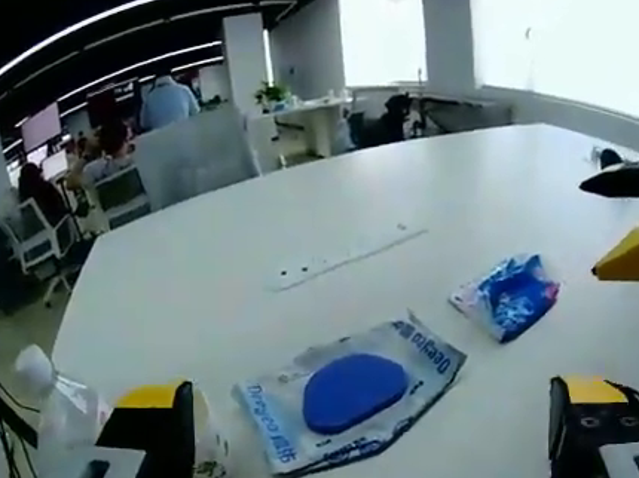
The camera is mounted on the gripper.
- farther object (the point at (x=338, y=279) | the point at (x=168, y=180)): The point at (x=168, y=180)
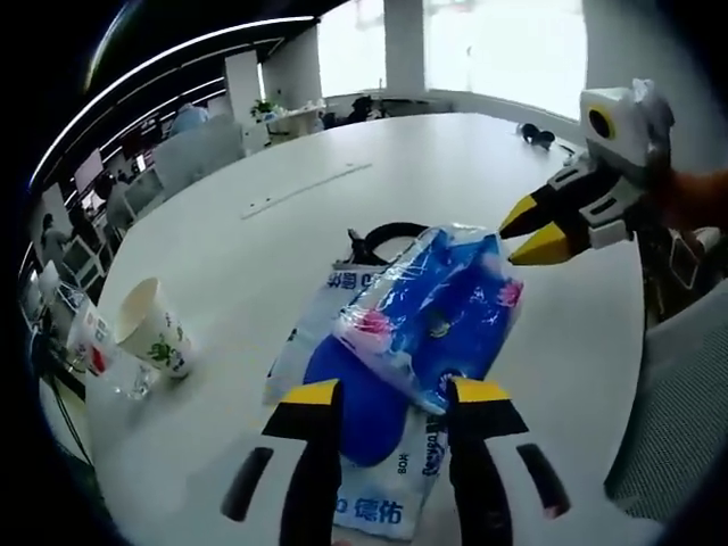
- farther object (the point at (x=290, y=114) | the point at (x=292, y=90)): The point at (x=292, y=90)
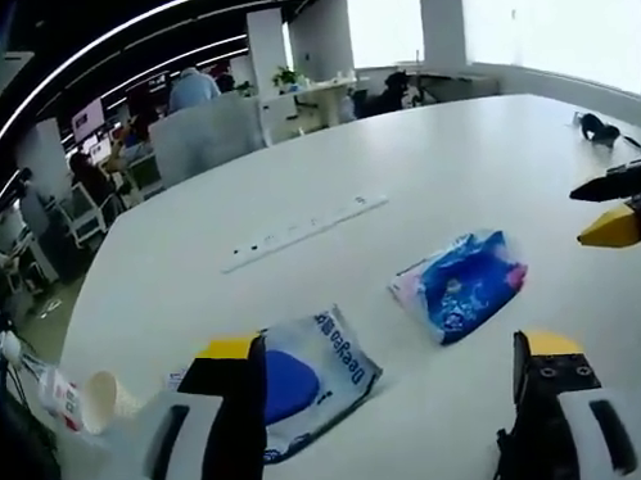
- farther object (the point at (x=482, y=161) | the point at (x=344, y=8)): The point at (x=344, y=8)
